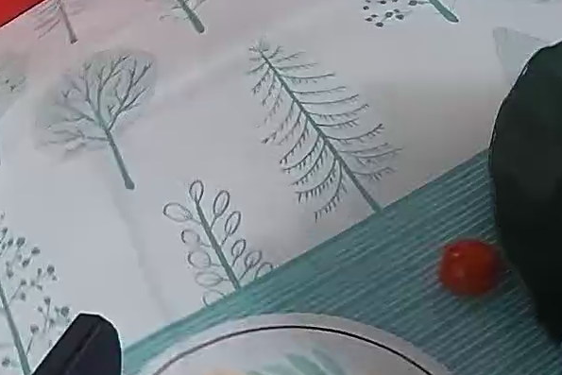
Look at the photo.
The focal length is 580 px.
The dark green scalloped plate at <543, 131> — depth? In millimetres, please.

~288 mm.

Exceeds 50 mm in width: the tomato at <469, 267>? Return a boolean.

False

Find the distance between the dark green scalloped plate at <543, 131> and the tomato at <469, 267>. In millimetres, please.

~88 mm.

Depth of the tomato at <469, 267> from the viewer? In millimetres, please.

~250 mm.

